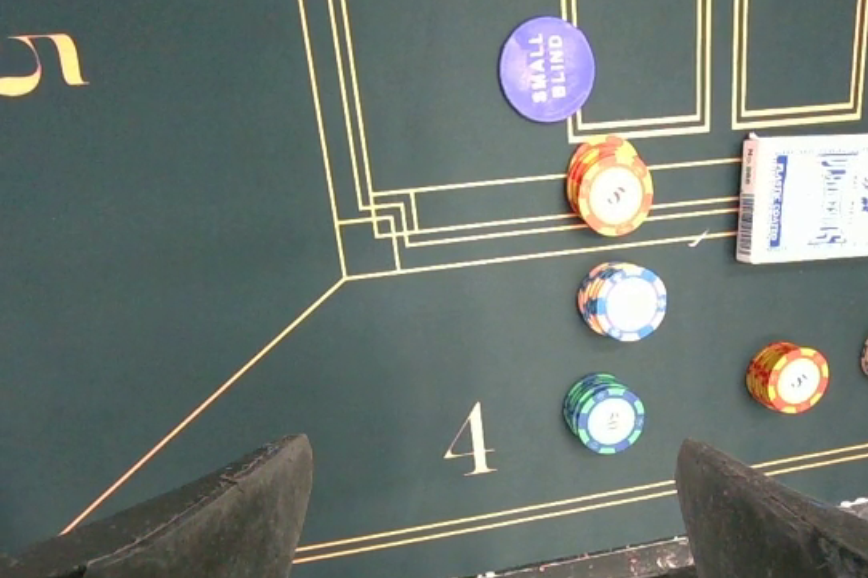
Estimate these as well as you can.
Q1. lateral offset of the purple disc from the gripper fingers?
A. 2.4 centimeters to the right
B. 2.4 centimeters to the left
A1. A

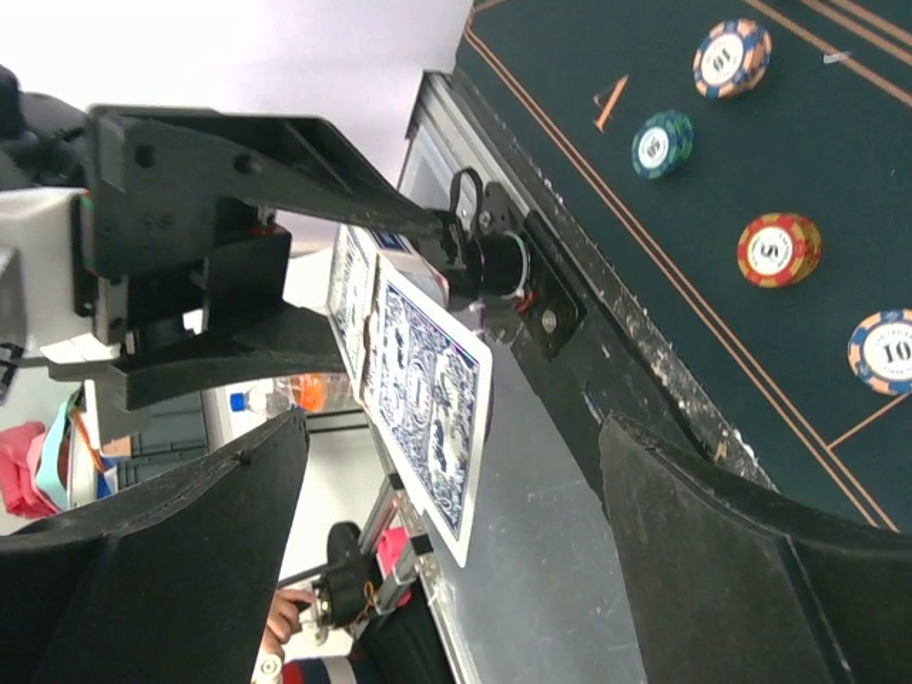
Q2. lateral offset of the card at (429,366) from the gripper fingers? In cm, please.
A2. 0.7 centimeters to the left

